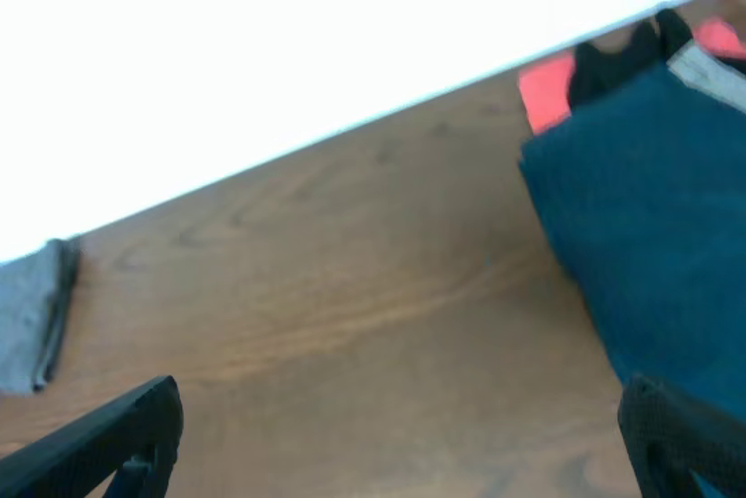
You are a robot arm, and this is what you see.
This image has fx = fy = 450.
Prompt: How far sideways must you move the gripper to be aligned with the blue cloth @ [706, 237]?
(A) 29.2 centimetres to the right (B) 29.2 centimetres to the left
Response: A

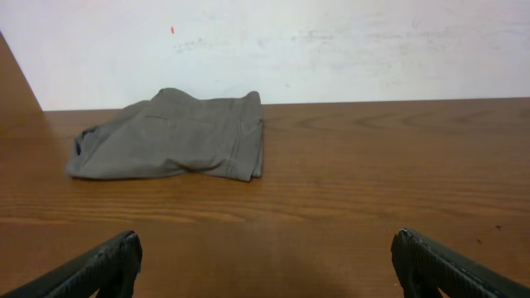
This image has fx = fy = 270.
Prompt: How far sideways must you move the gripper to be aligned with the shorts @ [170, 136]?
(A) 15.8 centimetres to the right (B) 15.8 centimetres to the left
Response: B

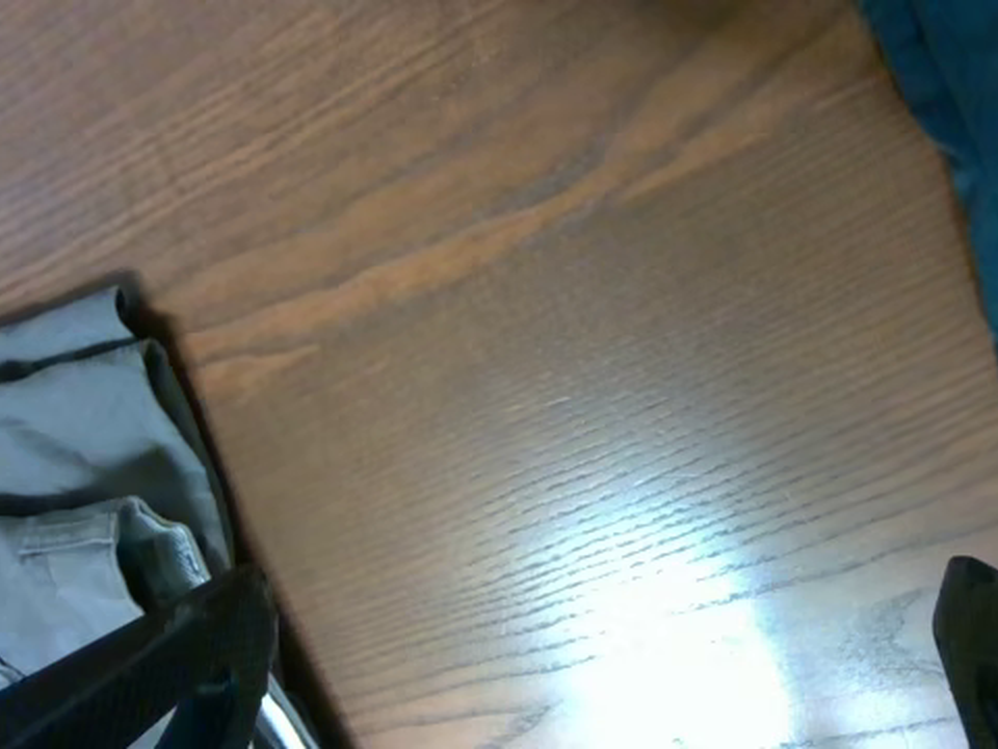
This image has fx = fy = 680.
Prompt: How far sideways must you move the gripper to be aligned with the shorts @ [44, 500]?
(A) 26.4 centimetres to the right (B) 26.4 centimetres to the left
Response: B

